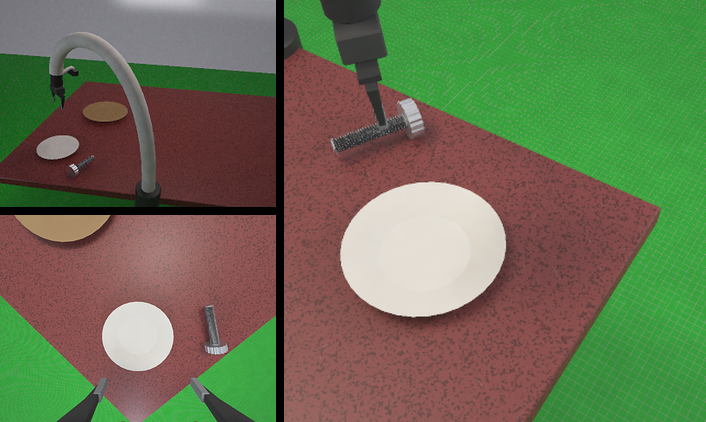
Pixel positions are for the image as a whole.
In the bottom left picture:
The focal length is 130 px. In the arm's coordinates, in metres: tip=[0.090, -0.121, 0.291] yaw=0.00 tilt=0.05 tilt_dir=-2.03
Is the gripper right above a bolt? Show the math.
Bolt: at (213, 334)
Where the gripper would land: (143, 330)
Error right in the image ≈ 0.160 m
Error up in the image ≈ -0.002 m
Image right, in the arm's axes = (cos(yaw), sin(yaw)) = (cos(0.00), sin(0.00)) = (1.000, 0.000)
Image up, in the arm's axes = (-sin(yaw), cos(yaw)) = (0.000, 1.000)
Move = error right × image right + error up × image up = 0.160 × (1.000, 0.000) + (-0.002) × (0.000, 1.000) = (0.160, -0.002) m
Goal = tip + move = (0.090, -0.121) + (0.160, -0.002) = (0.250, -0.123) m
Distance to move = √(0.160² + (-0.002)²) = 0.160 m
Lined up (within 0.02 m)? 0.160 ≥ 0.02, so no
